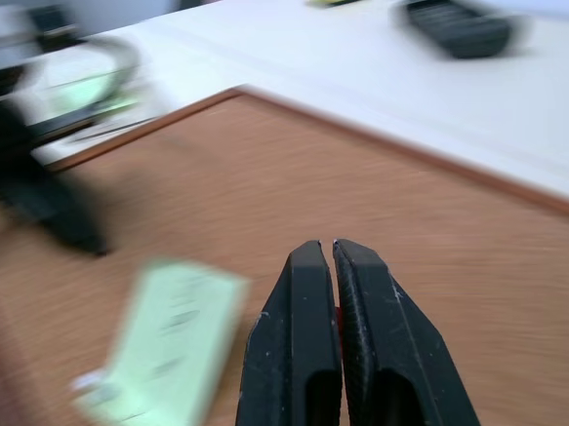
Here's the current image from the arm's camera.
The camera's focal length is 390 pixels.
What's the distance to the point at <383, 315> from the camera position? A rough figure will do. 7 cm.
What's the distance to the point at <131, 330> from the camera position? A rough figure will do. 17 cm.
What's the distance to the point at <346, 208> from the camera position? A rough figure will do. 24 cm.
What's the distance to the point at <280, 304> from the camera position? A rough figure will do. 7 cm.
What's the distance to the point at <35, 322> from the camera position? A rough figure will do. 19 cm.
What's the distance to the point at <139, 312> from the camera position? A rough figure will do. 18 cm.
